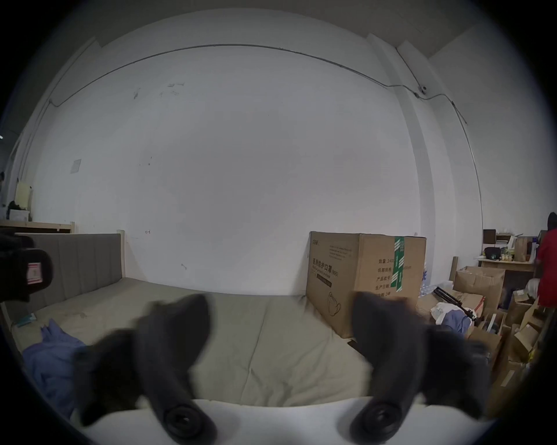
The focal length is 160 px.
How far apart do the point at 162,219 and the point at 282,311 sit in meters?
1.057

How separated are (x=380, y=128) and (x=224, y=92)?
1.671 meters

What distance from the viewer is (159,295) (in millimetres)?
817

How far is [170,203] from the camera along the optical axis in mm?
1059

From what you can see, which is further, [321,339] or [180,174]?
[180,174]

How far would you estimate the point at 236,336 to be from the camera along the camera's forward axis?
0.590 metres

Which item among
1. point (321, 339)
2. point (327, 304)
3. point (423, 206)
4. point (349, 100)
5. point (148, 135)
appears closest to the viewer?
point (321, 339)

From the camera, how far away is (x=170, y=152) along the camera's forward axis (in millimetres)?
1065

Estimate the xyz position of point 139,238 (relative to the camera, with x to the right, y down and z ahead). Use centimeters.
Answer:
(-109.3, 12.1, 99.3)

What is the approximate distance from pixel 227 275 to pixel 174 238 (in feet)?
1.590

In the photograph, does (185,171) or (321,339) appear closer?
(321,339)

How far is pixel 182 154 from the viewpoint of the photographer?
108.4 centimetres

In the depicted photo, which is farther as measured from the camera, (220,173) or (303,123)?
(303,123)

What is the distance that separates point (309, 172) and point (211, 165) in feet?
2.481

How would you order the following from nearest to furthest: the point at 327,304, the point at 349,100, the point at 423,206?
the point at 327,304 < the point at 349,100 < the point at 423,206

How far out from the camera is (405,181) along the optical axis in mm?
1463

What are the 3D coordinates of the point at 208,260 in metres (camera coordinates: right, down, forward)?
(-0.500, 0.271, 1.091)

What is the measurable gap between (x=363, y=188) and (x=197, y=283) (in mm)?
1573

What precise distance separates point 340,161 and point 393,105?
1.545 m

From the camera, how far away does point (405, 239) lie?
0.668 metres

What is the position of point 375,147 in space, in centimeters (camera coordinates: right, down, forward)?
(100.2, -77.7, 139.2)

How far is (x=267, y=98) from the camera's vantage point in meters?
1.206

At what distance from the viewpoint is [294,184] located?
1223 mm
